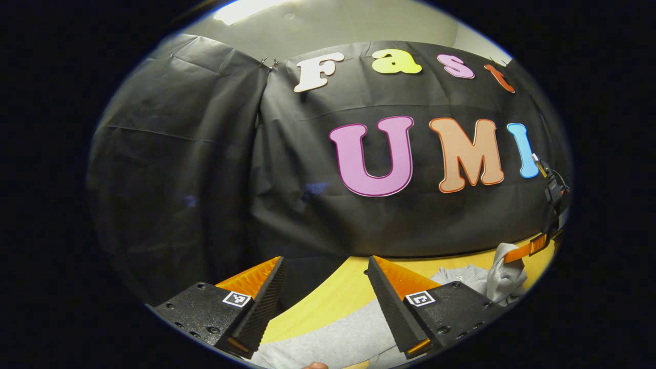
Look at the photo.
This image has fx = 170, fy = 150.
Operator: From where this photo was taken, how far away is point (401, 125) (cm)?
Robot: Judging by eye, point (401, 125) is 51 cm from the camera.
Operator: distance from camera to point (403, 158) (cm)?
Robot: Point (403, 158) appears at a camera distance of 53 cm.
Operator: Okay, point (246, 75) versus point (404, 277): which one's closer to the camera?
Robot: In this photo, of point (246, 75) and point (404, 277), the one closer to the camera is point (404, 277).
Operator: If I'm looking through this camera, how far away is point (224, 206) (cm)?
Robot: Relative to the camera, point (224, 206) sits at a depth of 50 cm.
